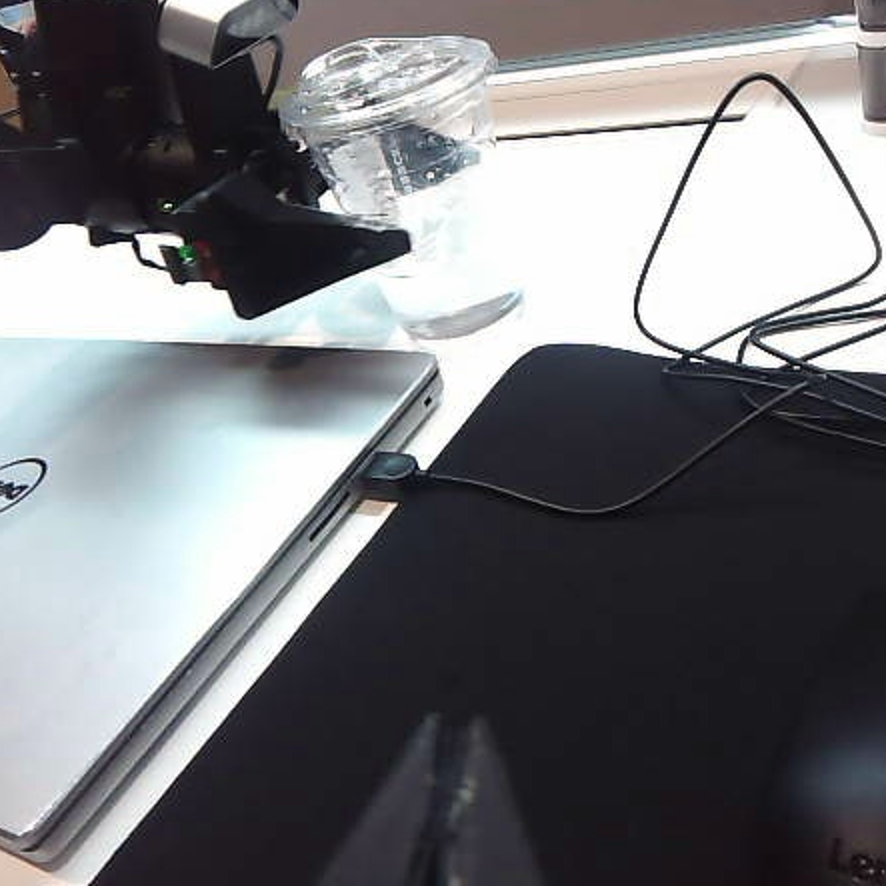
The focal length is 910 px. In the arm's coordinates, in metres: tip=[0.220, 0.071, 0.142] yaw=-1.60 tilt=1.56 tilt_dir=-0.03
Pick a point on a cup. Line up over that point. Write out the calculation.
Cup: pixel (403, 149)
Spot straight below the gripper: below the image
Gap right in the image ≈ -0.060 m
Gap up in the image ≈ 0.317 m
Image right, in the arm's axes = (cos(yaw), sin(yaw)) = (cos(-1.60), sin(-1.60)) = (-0.029, -1.000)
Image up, in the arm's axes = (-sin(yaw), cos(yaw)) = (1.000, -0.029)
Move = gap right * image right + gap up * image up = -0.060 * (-0.029, -1.000) + 0.317 * (1.000, -0.029) = (0.319, 0.051) m
New position = tip + move = (0.220, 0.071) + (0.319, 0.051) = (0.539, 0.122) m
Distance to move = sqrt(0.319^2 + 0.051^2) = 0.323 m
Lined up to begin with (within 0.02 m)? 0.323 >= 0.02, so no
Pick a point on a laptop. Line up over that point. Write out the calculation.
Laptop: pixel (115, 529)
Spot straight below the gripper: below the image
Gap right in the image ≈ -0.184 m
Gap up in the image ≈ 0.204 m
Image right, in the arm's axes = (cos(yaw), sin(yaw)) = (cos(-1.60), sin(-1.60)) = (-0.029, -1.000)
Image up, in the arm's axes = (-sin(yaw), cos(yaw)) = (1.000, -0.029)
Move = gap right * image right + gap up * image up = -0.184 * (-0.029, -1.000) + 0.204 * (1.000, -0.029) = (0.209, 0.178) m
New position = tip + move = (0.220, 0.071) + (0.209, 0.178) = (0.429, 0.249) m
Distance to move = sqrt(0.209^2 + 0.178^2) = 0.275 m
Lined up to begin with (within 0.02 m)? 0.275 >= 0.02, so no
